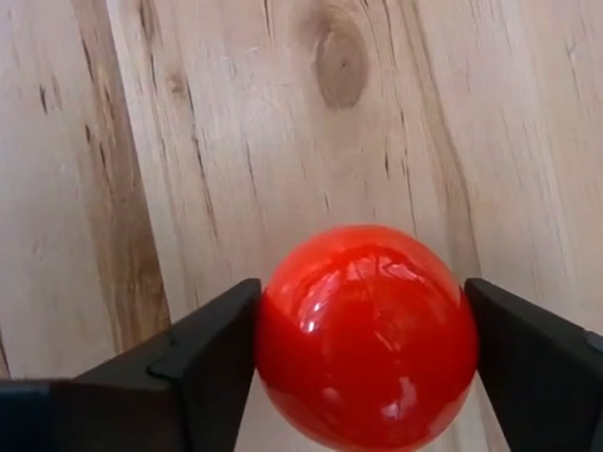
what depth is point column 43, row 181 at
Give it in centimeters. Approximately 11.9 cm.
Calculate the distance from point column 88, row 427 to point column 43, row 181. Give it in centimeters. My estimate is 9.7 cm.
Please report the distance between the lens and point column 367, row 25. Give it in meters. About 0.129 m.
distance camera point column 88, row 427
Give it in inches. Looks like 1.7 in.
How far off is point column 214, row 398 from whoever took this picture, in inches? Roughly 2.9 in from the viewpoint.
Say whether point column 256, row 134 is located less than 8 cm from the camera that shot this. no
